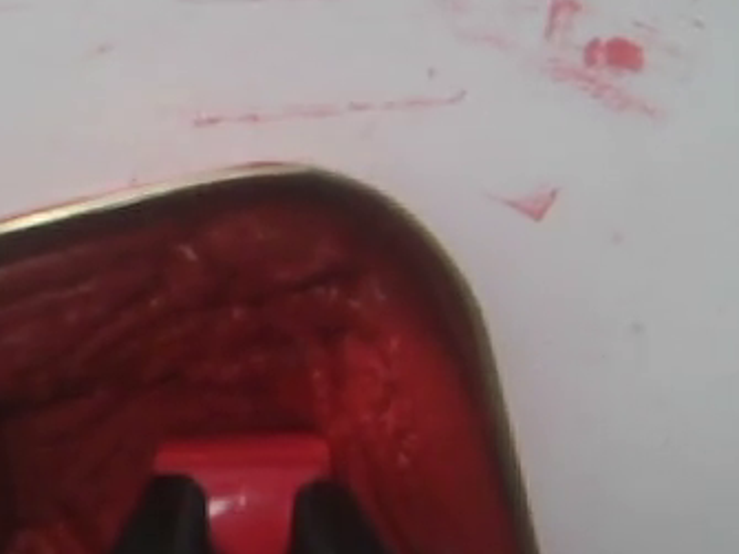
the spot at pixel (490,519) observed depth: 14.1 cm
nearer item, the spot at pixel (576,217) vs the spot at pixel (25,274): the spot at pixel (25,274)
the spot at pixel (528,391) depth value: 15.4 cm
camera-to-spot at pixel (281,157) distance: 14.7 cm
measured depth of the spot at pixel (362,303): 13.7 cm
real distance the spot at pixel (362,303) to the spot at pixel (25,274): 4.2 cm
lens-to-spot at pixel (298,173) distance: 13.7 cm
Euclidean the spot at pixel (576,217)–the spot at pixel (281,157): 4.1 cm
